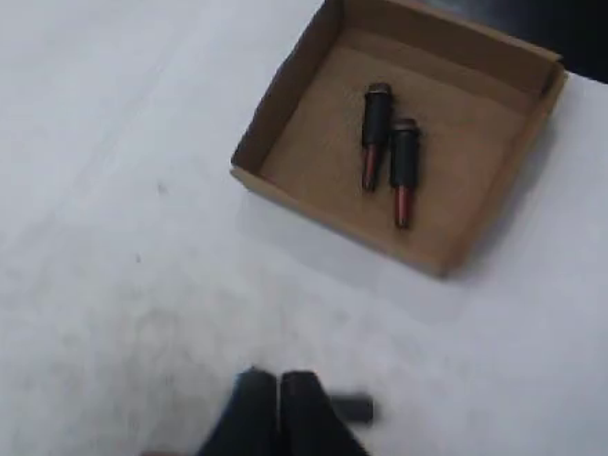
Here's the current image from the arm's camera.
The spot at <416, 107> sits 18 inches from the camera.
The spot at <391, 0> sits 18 inches from the camera.
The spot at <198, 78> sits 20 inches from the camera.
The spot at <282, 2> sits 20 inches from the camera.
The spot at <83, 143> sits 20 inches from the camera.
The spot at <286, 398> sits 4 inches from the camera.
